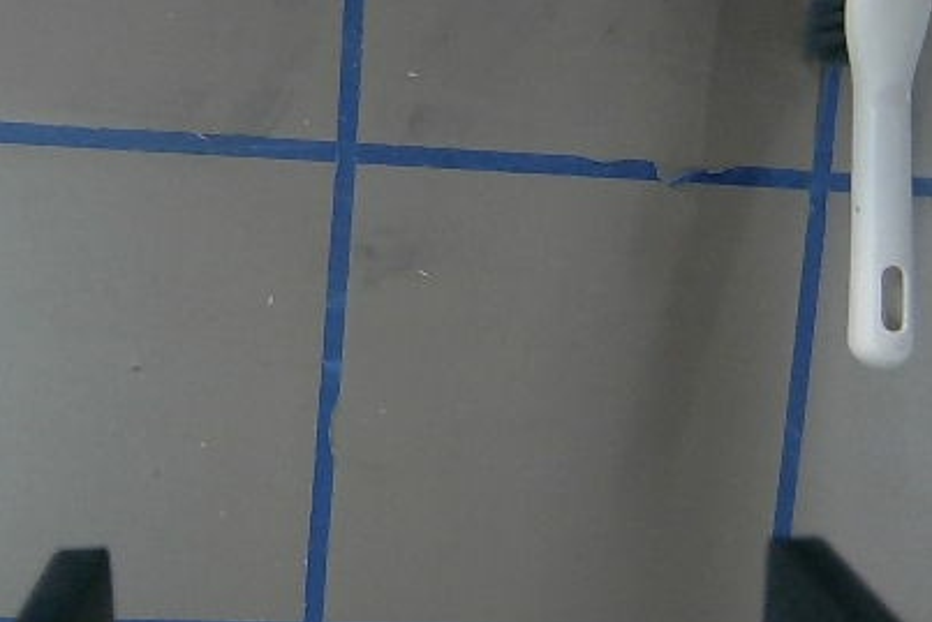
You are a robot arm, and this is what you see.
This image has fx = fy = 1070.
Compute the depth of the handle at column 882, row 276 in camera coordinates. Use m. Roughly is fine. The camera is 0.46 m from the handle at column 882, row 276.
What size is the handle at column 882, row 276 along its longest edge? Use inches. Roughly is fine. close to 5 in
